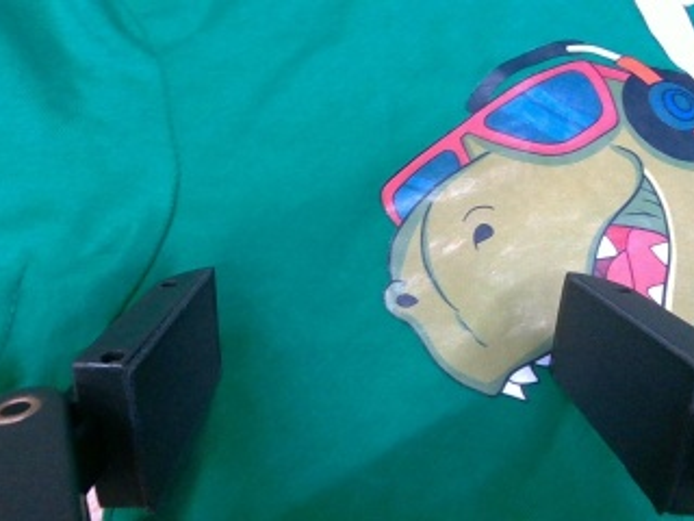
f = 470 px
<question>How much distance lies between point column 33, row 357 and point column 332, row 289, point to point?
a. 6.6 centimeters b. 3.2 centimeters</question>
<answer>a. 6.6 centimeters</answer>
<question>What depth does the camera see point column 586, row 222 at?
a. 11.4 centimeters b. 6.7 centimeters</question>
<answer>a. 11.4 centimeters</answer>
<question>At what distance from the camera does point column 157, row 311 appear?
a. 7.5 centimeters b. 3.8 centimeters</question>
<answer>a. 7.5 centimeters</answer>
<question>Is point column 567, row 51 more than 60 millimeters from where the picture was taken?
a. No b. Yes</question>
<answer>b. Yes</answer>
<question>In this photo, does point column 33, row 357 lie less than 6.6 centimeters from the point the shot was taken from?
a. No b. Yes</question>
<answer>a. No</answer>
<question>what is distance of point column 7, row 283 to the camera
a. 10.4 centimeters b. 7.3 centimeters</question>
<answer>a. 10.4 centimeters</answer>
